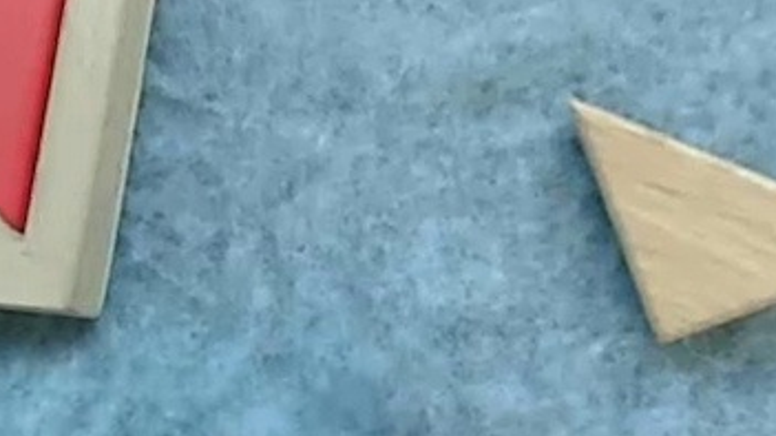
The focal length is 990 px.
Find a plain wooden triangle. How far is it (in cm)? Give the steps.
Pixel: (724, 222)
Opposite edges: (682, 338), (751, 170)
Size in pixels = √((751 − 682)² + (338 − 170)²) = 182 px
Actual size ≈ 2.3 cm
Distance from the camera = focal length × actual size ÷ size in pixels = 990 × 2.3 ÷ 182 = 12.5 cm
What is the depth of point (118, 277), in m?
0.147
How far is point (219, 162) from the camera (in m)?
0.146
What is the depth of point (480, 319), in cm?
13.6
